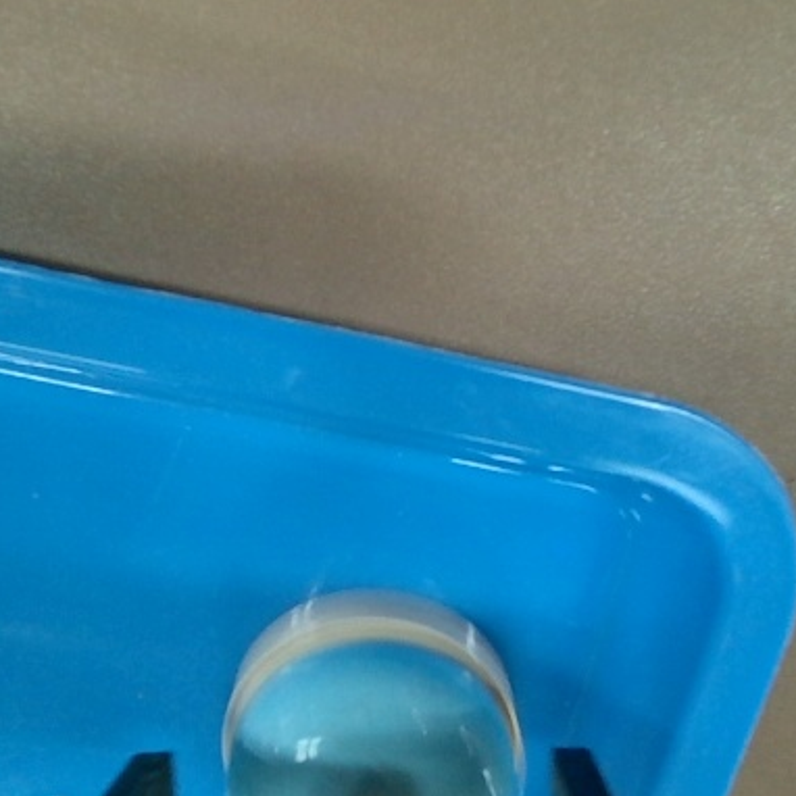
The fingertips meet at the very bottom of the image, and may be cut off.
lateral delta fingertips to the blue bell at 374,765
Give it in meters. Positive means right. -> 0.003
